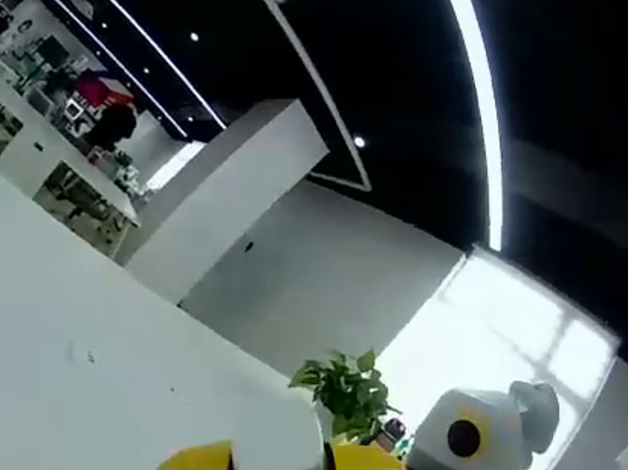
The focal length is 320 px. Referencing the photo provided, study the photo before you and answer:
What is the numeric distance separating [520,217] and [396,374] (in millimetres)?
1649

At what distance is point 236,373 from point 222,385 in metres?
0.219

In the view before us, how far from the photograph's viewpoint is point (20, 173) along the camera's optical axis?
55.66 inches

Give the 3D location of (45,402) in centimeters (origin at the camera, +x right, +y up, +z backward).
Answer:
(-31.0, -17.9, -23.7)

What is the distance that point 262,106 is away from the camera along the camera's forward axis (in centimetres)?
313.3

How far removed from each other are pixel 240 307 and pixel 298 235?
102.7cm

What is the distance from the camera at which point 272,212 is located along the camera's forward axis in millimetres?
4059

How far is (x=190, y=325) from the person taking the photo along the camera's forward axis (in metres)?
1.056

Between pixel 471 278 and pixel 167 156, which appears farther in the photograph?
pixel 167 156

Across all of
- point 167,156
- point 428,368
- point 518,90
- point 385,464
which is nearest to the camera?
point 385,464

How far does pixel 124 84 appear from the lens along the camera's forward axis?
180.35 inches

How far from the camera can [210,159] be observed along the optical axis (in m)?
2.827

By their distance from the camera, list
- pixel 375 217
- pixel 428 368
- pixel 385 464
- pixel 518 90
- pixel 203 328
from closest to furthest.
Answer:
pixel 385 464 < pixel 203 328 < pixel 518 90 < pixel 428 368 < pixel 375 217

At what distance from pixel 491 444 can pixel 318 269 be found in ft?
10.286

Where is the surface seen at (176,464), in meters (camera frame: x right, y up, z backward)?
(-0.041, -0.069, -0.073)

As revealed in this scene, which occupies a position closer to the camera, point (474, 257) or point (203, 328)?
point (203, 328)

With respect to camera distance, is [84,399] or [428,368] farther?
[428,368]

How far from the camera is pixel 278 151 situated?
9.623 ft

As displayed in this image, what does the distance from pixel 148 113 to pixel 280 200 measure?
2.769 meters

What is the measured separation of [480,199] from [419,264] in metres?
0.846

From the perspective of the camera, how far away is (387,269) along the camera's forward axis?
2986 mm

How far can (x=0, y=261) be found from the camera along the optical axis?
35.4cm

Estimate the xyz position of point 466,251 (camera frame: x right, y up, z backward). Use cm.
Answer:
(144.3, -9.7, -281.3)
